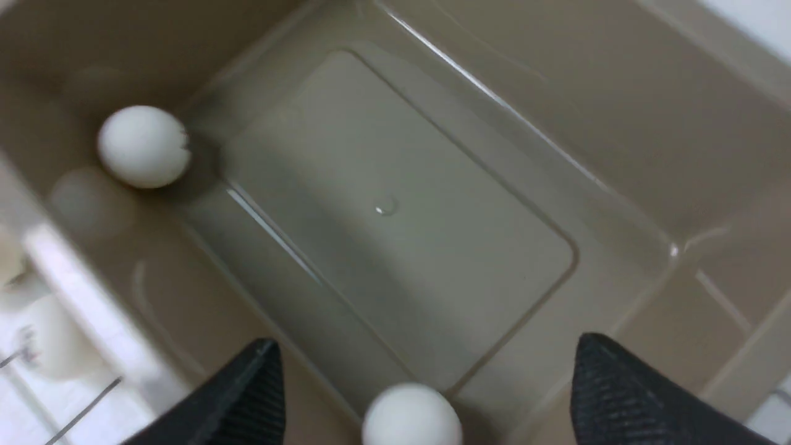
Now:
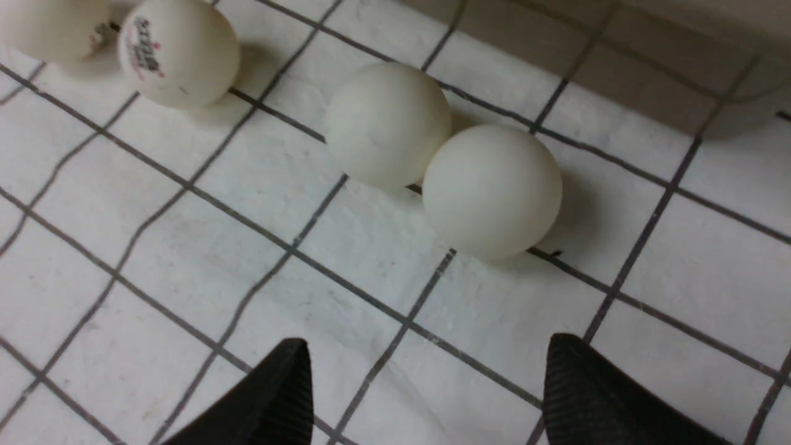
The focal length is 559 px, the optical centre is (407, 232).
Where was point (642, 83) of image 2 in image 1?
out of view
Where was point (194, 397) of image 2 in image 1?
out of view
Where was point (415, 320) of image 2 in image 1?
out of view
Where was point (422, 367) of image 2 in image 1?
out of view
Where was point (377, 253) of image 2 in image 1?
out of view
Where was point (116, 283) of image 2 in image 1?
out of view
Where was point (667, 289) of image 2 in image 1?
out of view
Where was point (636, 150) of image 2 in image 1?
out of view
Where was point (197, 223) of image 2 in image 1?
out of view
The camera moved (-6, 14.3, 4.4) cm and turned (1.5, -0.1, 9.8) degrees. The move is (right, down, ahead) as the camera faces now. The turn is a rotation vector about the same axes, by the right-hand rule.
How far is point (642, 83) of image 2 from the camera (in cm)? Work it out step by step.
In image 1: out of view, so can't triangulate
Depth by eye: about 16.3 cm
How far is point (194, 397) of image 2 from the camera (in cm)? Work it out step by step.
In image 1: out of view, so can't triangulate
Depth by eye: about 17.4 cm
